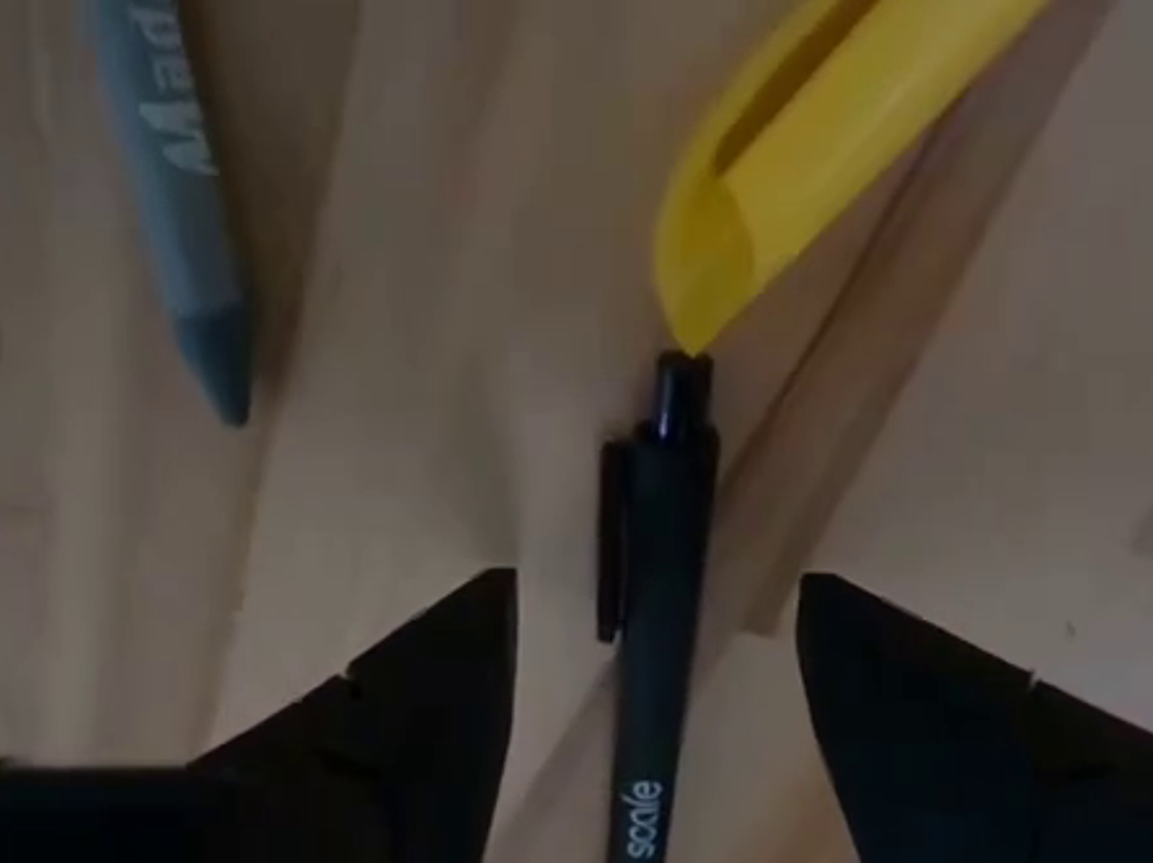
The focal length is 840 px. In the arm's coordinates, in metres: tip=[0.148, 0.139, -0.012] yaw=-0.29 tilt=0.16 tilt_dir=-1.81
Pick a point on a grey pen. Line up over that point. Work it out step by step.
Grey pen: at (140, 55)
Spot straight below the gripper: (674, 617)
Gap right in the picture ≈ -0.050 m
Gap up in the picture ≈ 0.066 m
Picture right, in the arm's axes = (cos(yaw), sin(yaw)) = (cos(-0.29), sin(-0.29)) = (0.958, -0.286)
Picture up, in the arm's axes = (-sin(yaw), cos(yaw)) = (0.286, 0.958)
Move = gap right · picture right + gap up · picture up = -0.050 · (0.958, -0.286) + 0.066 · (0.286, 0.958) = (-0.029, 0.078) m
Goal = tip + move = (0.148, 0.139) + (-0.029, 0.078) = (0.119, 0.217) m
Length of the move = √((-0.029)² + 0.078²) = 0.083 m
Lined up before the move (within 0.02 m)? 0.083 ≥ 0.02, so no
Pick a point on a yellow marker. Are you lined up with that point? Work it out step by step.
Yellow marker: at (854, 78)
Spot straight below the gripper: (674, 617)
Gap right in the picture ≈ 0.013 m
Gap up in the picture ≈ 0.064 m
Picture right, in the arm's axes = (cos(yaw), sin(yaw)) = (cos(-0.29), sin(-0.29)) = (0.958, -0.286)
Picture up, in the arm's axes = (-sin(yaw), cos(yaw)) = (0.286, 0.958)
Move = gap right · picture right + gap up · picture up = 0.013 · (0.958, -0.286) + 0.064 · (0.286, 0.958) = (0.031, 0.058) m
Goal = tip + move = (0.148, 0.139) + (0.031, 0.058) = (0.179, 0.197) m
Length of the move = √(0.031² + 0.058²) = 0.066 m
Lined up (within 0.02 m)? 0.066 ≥ 0.02, so no
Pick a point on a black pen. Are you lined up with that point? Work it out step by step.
Black pen: at (657, 463)
Spot straight below the gripper: (674, 617)
Gap right in the picture ≈ -0.003 m
Gap up in the picture ≈ 0.023 m
Picture right, in the arm's axes = (cos(yaw), sin(yaw)) = (cos(-0.29), sin(-0.29)) = (0.958, -0.286)
Picture up, in the arm's axes = (-sin(yaw), cos(yaw)) = (0.286, 0.958)
Move = gap right · picture right + gap up · picture up = -0.003 · (0.958, -0.286) + 0.023 · (0.286, 0.958) = (0.004, 0.023) m
Goal = tip + move = (0.148, 0.139) + (0.004, 0.023) = (0.152, 0.162) m
Length of the move = √(0.004² + 0.023²) = 0.023 m
Lined up (within 0.02 m)? 0.023 ≥ 0.02, so no
